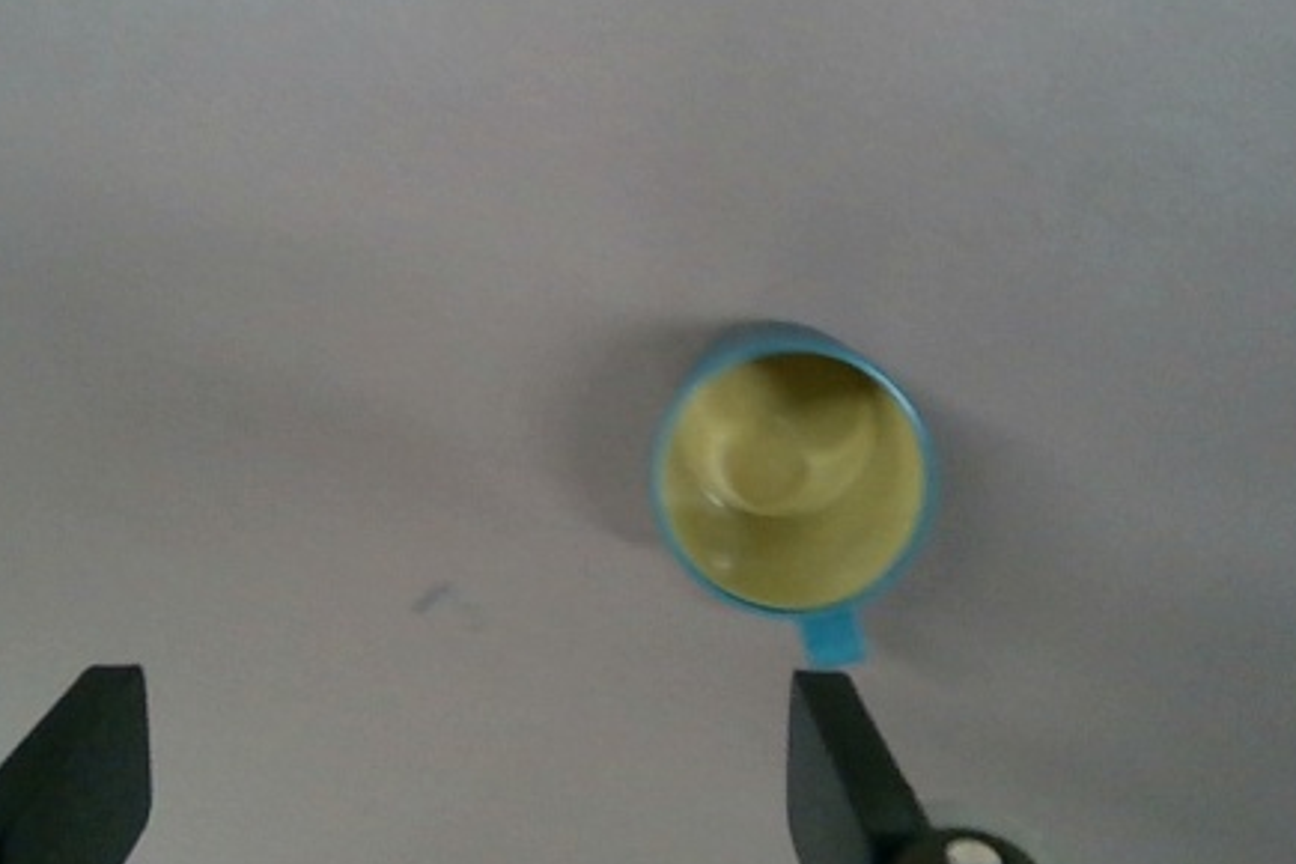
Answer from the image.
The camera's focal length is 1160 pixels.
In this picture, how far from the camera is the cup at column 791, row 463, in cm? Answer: About 43.2 cm.
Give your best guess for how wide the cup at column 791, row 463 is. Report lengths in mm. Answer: Close to 100 mm.
